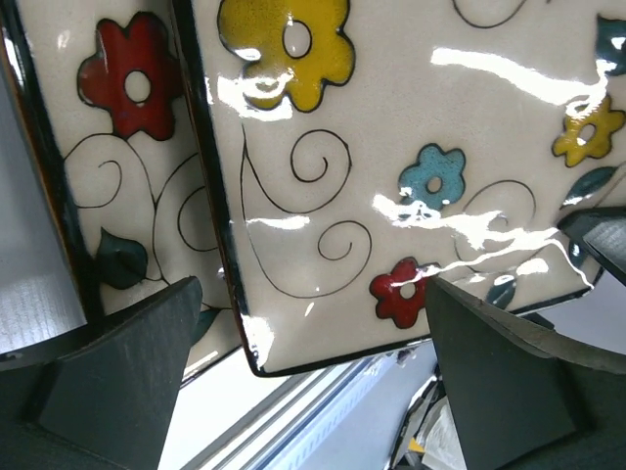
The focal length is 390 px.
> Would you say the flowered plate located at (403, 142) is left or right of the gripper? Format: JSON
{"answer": "right"}
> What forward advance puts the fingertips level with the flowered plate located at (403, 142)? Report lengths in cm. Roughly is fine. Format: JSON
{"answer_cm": 5}
